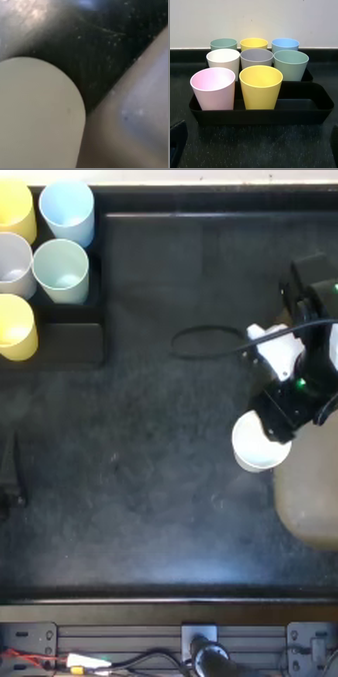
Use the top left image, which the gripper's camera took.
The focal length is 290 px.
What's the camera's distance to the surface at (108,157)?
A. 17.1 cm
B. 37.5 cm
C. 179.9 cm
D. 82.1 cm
A
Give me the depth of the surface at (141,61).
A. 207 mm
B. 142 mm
B
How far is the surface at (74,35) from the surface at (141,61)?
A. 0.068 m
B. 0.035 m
B
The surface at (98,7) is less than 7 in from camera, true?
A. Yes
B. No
A
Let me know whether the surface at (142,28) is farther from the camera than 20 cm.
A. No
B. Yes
A
